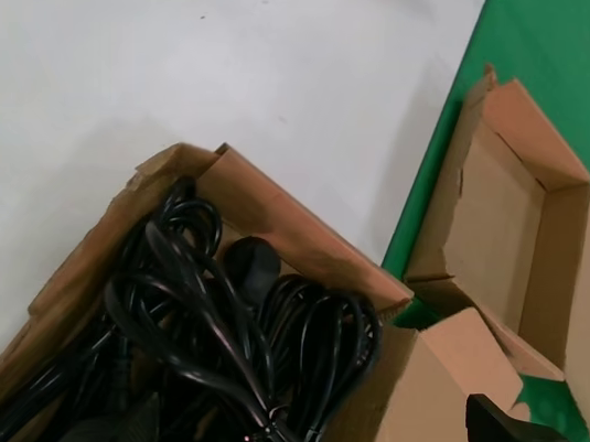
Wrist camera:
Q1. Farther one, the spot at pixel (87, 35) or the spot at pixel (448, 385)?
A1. The spot at pixel (448, 385)

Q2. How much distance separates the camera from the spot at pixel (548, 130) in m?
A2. About 0.469 m

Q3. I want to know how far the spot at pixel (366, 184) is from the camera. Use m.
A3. About 0.386 m

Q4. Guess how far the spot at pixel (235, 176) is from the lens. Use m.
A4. About 0.262 m

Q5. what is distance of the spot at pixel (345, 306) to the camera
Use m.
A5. About 0.292 m

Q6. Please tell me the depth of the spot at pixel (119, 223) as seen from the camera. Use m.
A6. About 0.233 m

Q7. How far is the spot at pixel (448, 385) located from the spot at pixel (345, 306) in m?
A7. About 0.124 m

